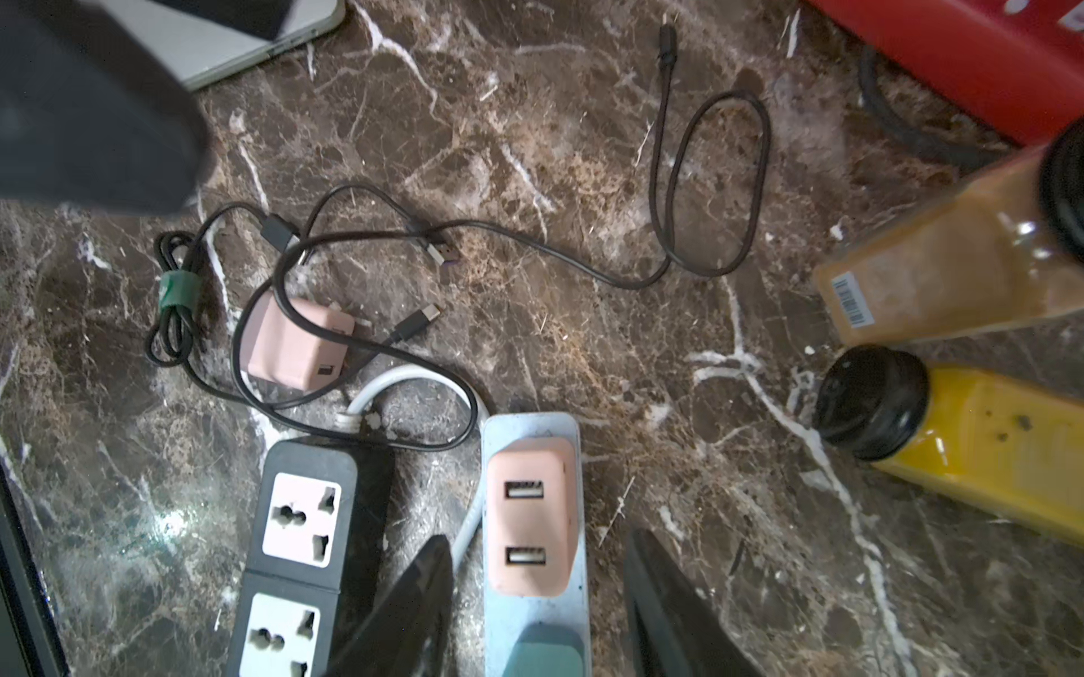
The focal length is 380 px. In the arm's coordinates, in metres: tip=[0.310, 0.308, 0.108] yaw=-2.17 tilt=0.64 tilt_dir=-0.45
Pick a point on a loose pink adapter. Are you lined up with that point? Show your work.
Loose pink adapter: pixel (298, 346)
Spot straight below the gripper: (549, 525)
Offset right in the picture ≈ -0.129 m
Offset up in the picture ≈ 0.060 m
Picture right, in the arm's axes = (cos(yaw), sin(yaw)) = (cos(-2.17), sin(-2.17)) = (-0.564, -0.826)
Picture up, in the arm's axes = (-sin(yaw), cos(yaw)) = (0.826, -0.564)
Move = offset right · picture right + offset up · picture up = -0.129 · (-0.564, -0.826) + 0.060 · (0.826, -0.564) = (0.122, 0.073) m
New position = tip + move = (0.310, 0.308) + (0.122, 0.073) = (0.432, 0.381) m
Length of the move = √(0.122² + 0.073²) = 0.142 m
Lined up (within 0.02 m)? 0.142 ≥ 0.02, so no
